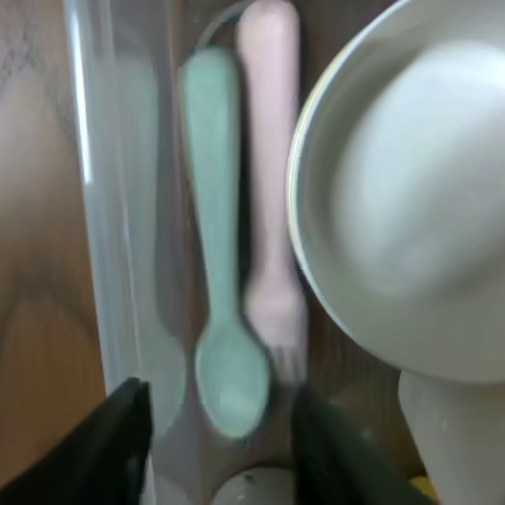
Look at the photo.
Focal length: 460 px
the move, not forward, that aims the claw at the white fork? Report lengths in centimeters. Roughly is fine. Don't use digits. Right two centimetres; up eight centimetres.
